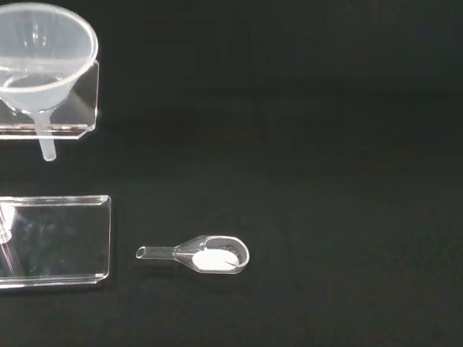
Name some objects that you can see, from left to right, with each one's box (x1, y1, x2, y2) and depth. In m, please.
- clear glass scoop: [136, 235, 250, 274], 0.492 m
- white powder: [192, 249, 239, 271], 0.490 m

